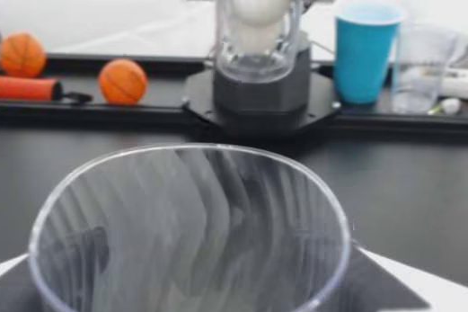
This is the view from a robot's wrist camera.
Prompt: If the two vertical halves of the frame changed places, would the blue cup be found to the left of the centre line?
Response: yes

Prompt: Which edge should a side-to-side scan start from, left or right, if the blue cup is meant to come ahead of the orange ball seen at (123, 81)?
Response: right

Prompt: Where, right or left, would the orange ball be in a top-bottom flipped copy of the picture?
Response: left

